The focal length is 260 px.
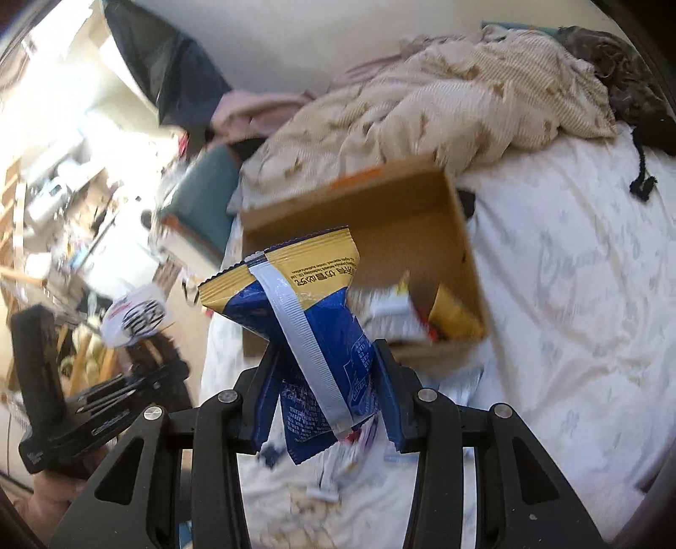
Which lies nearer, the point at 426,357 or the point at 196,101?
the point at 426,357

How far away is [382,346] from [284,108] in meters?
1.16

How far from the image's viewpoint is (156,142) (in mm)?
2533

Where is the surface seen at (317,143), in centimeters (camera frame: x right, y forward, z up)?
(-2.9, 65.3, 38.3)

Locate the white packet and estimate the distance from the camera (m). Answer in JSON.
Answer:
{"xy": [135, 314], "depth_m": 0.175}

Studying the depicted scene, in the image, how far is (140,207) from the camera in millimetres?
2316

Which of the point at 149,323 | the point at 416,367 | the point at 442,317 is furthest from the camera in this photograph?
the point at 416,367

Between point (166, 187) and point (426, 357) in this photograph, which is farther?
point (166, 187)

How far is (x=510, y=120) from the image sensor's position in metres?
0.30

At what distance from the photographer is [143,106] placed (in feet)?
6.73

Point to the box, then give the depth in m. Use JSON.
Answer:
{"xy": [401, 219], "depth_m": 0.349}

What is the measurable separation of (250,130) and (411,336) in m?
0.97

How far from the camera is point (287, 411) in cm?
10.6

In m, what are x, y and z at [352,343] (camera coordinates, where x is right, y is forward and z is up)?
(0.010, 0.102, -0.025)

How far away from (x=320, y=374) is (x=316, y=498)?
0.26 metres

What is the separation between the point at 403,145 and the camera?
44.3 centimetres

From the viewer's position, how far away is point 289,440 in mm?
103

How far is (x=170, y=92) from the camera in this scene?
713mm

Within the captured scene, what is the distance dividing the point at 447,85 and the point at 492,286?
393 mm
